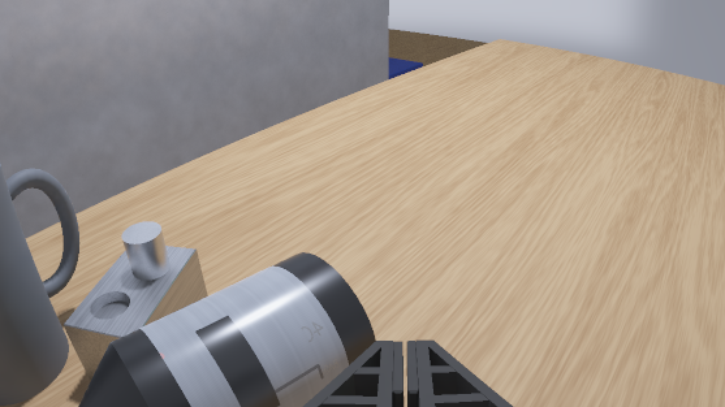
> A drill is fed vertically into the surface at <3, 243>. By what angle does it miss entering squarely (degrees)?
90°
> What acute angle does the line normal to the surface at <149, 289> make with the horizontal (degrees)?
90°
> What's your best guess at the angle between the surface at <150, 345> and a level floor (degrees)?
2°
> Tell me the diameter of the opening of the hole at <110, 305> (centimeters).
2.0 centimetres
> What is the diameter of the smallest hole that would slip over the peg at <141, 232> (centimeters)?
2.0 centimetres
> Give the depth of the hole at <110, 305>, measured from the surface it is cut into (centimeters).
0.6 centimetres
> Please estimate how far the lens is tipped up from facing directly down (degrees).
61°
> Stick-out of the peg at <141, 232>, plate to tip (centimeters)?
2.1 centimetres
